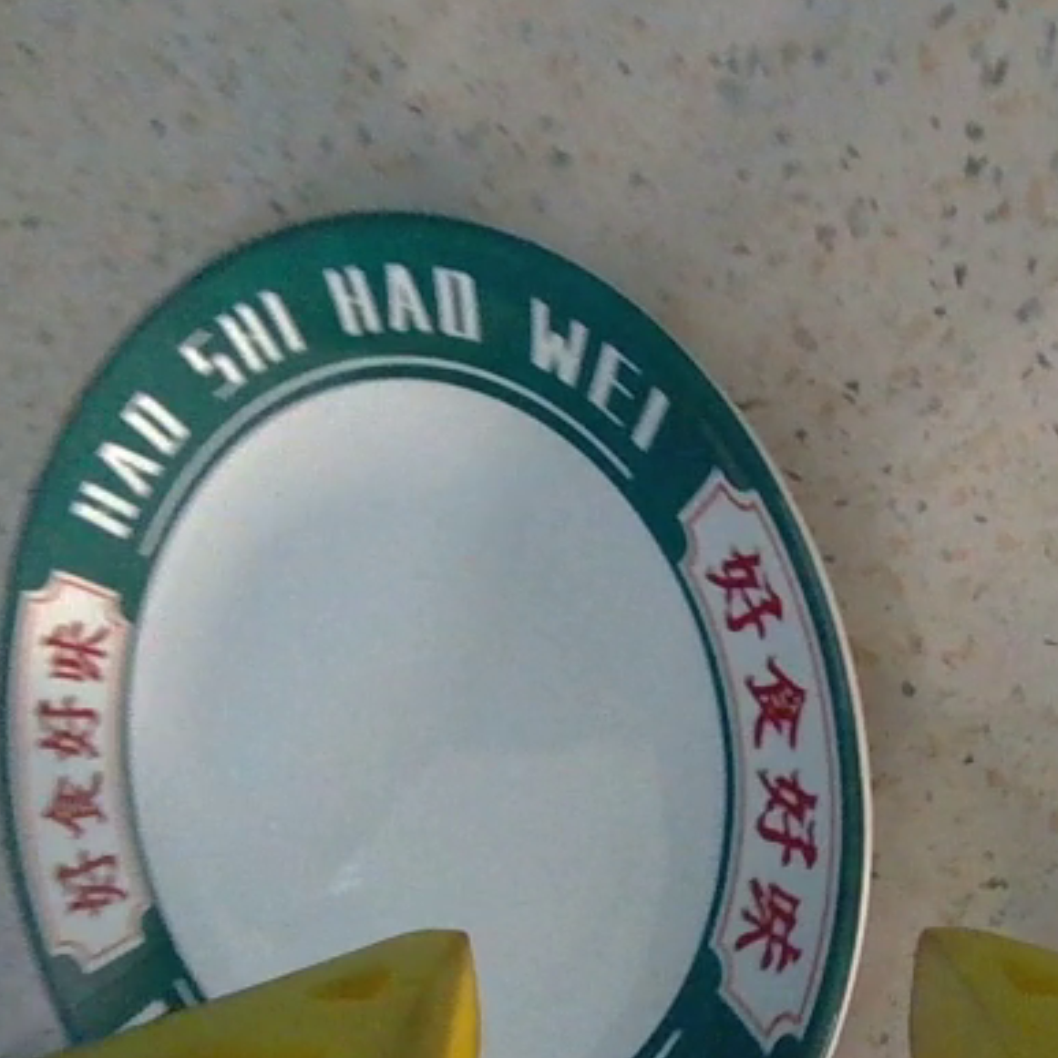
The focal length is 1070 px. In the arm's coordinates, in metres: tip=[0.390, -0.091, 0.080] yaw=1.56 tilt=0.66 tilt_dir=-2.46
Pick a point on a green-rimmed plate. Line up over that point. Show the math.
Green-rimmed plate: pixel (427, 714)
Spot straight below the gripper: (859, 869)
Gap right in the image ≈ -0.084 m
Gap up in the image ≈ 0.015 m
Image right, in the arm's axes = (cos(yaw), sin(yaw)) = (cos(1.56), sin(1.56)) = (0.011, 1.000)
Image up, in the arm's axes = (-sin(yaw), cos(yaw)) = (-1.000, 0.011)
Move = gap right × image right + gap up × image up = -0.084 × (0.011, 1.000) + 0.015 × (-1.000, 0.011) = (-0.016, -0.084) m
New position = tip + move = (0.390, -0.091) + (-0.016, -0.084) = (0.374, -0.175) m
Length of the move = √((-0.016)² + (-0.084)²) = 0.086 m
Lined up before the move (within 0.02 m)? 0.086 ≥ 0.02, so no
